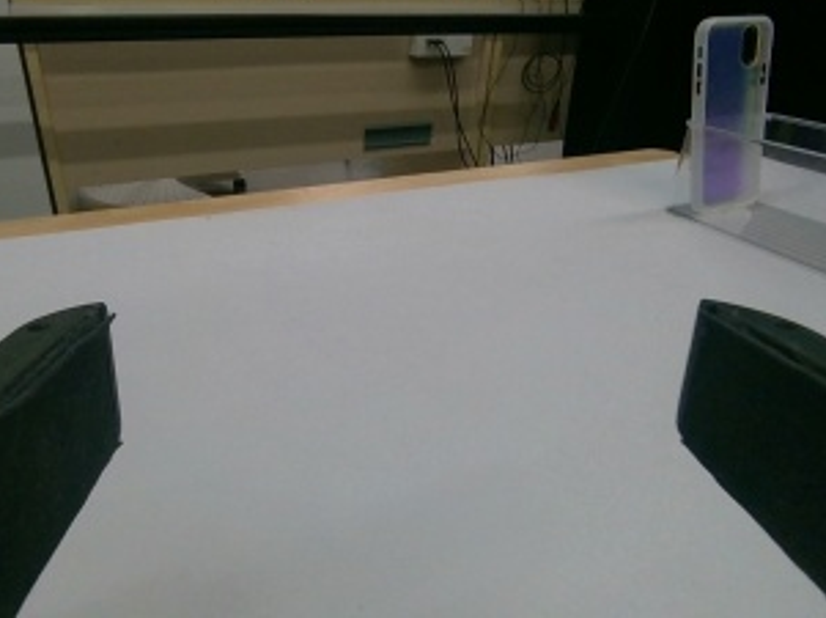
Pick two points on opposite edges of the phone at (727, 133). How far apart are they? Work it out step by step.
Real size ≈ 14.2 cm
Endpoints: (723, 203), (735, 17)
Apparent size = √((735 - 723)² + (203 - 17)²) = 186 px
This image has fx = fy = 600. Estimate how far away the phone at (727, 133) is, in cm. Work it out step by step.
Depth = focal length · real size / apparent size = 600 · 14.2 / 186 = 45.8 cm
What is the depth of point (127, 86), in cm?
135.7
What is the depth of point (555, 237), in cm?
43.8
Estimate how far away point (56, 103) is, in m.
1.320
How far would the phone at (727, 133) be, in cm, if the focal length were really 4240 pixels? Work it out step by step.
Depth = focal length · real size / apparent size = 4240 · 14.2 / 186 = 323.7 cm
